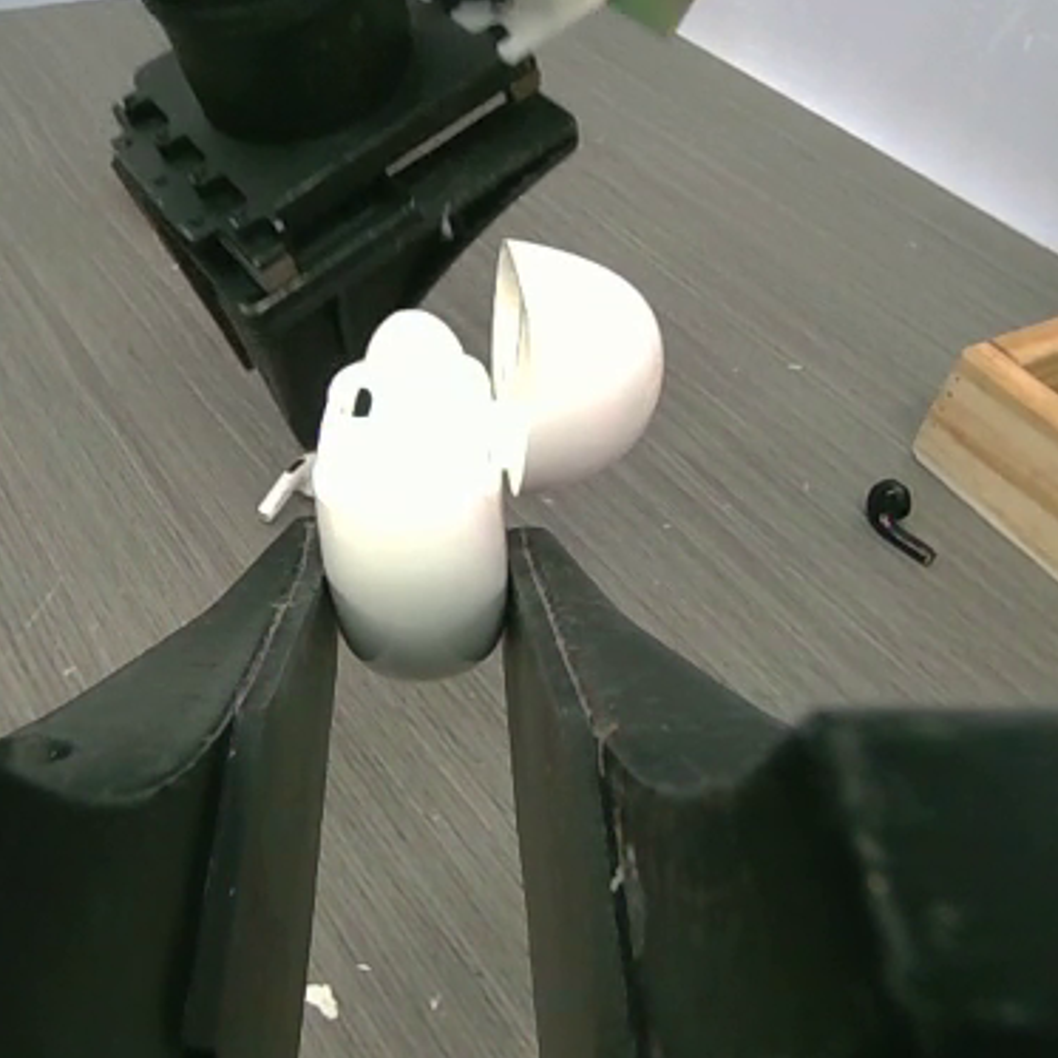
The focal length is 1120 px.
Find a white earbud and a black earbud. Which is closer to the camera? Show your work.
White earbud: at (424, 441), depth ≈ 11.7 cm
Black earbud: at (889, 500), depth ≈ 39.7 cm
Compare the depths: 11.7 < 39.7
Closer to the camera: white earbud
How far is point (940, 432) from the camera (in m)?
0.42
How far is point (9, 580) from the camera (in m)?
0.34
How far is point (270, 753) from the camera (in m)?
0.09
